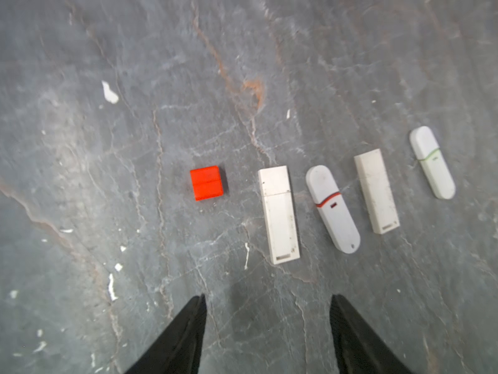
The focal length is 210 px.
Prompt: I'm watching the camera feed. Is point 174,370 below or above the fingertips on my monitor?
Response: Below

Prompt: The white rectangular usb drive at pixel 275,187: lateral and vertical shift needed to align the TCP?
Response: Right by 0 centimeters, up by 3 centimeters

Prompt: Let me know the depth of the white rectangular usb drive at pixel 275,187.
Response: 13 centimeters

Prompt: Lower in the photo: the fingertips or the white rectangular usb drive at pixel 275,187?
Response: The fingertips

